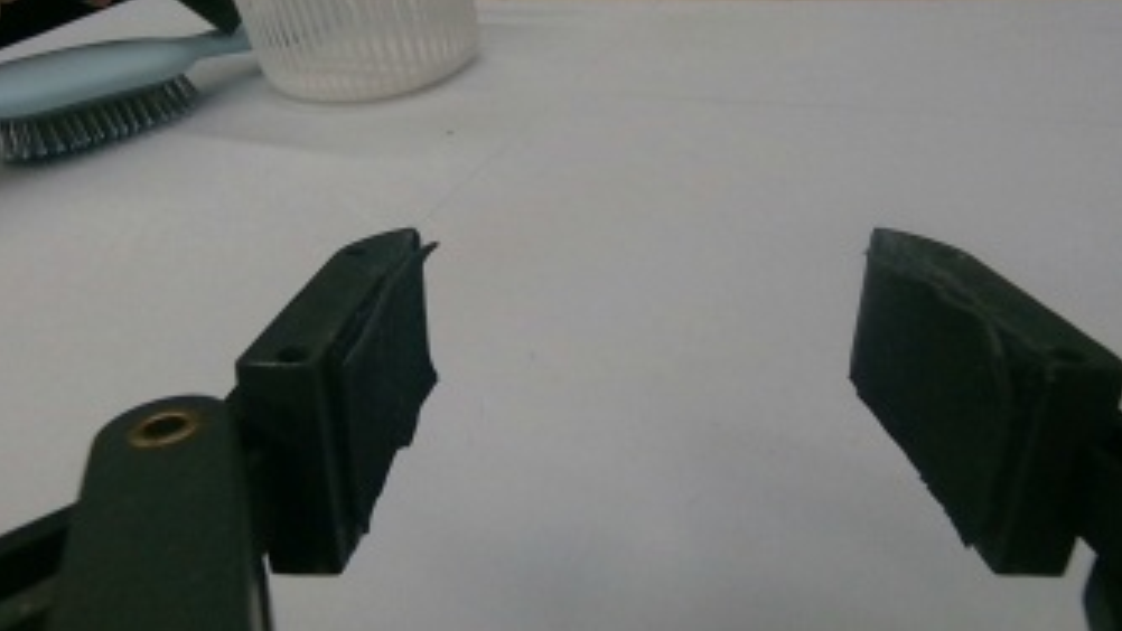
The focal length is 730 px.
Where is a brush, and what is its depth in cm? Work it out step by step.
Pixel: (48, 105)
Endpoints: (86, 47), (107, 142)
Apparent span = √((107 − 86)² + (142 − 47)²) = 97 px
Real span ≈ 4.8 cm
Distance = focal length × real span ÷ apparent span = 730 × 4.8 ÷ 97 = 36.1 cm
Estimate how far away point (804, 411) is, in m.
0.180
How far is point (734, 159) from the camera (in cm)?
28.4
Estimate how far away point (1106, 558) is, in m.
0.065
